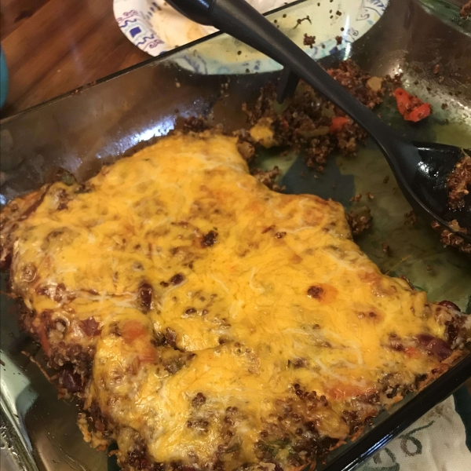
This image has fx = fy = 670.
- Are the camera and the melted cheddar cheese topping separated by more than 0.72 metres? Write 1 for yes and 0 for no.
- 0
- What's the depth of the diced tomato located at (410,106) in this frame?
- 0.374 metres
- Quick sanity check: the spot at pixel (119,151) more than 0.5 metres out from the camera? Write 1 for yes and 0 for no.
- 0
